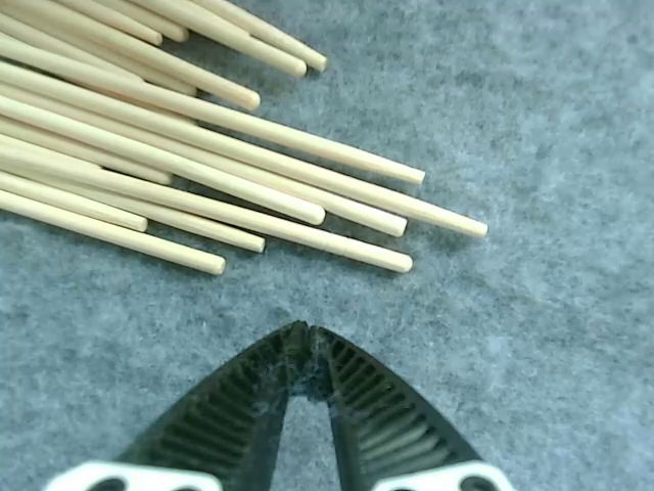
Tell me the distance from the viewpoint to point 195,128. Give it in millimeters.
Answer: 142
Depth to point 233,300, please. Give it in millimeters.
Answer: 140
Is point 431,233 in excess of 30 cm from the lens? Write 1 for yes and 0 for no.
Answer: 0
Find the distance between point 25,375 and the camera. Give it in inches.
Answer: 5.4
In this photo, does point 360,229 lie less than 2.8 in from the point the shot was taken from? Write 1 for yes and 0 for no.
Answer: 0
